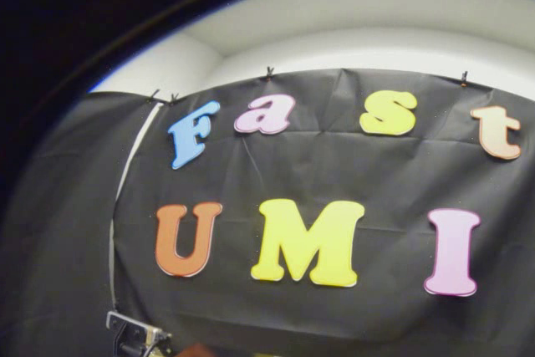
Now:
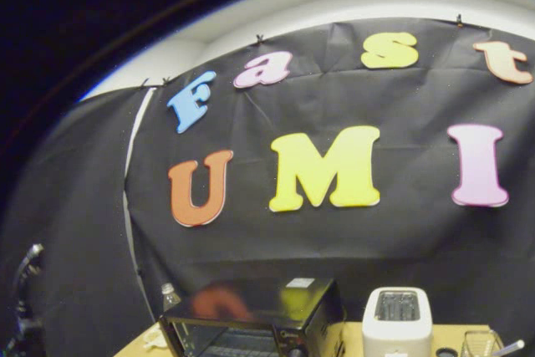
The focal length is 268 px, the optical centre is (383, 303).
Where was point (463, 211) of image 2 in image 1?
[433, 299]
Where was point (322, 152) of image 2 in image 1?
[307, 225]
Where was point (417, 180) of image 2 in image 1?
[394, 265]
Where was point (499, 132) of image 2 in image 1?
[477, 218]
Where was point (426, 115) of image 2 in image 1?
[411, 195]
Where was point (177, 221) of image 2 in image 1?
[160, 267]
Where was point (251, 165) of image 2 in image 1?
[238, 225]
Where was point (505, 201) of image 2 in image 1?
[473, 292]
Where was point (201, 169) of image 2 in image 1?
[189, 217]
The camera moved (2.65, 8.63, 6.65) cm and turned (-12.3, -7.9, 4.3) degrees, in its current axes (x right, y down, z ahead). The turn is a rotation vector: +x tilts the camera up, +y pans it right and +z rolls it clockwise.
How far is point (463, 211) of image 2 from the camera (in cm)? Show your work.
In image 1: (433, 299)
Lens distortion: too large to triangulate
Depth ≈ 67.7 cm
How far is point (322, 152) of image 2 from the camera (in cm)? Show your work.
In image 1: (307, 225)
Lens distortion: too large to triangulate
Depth ≈ 65.9 cm
